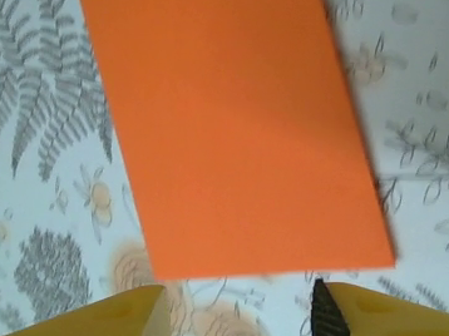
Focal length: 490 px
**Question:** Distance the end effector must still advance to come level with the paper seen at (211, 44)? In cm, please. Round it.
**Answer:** 8 centimetres

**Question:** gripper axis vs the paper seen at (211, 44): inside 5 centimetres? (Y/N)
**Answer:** Y

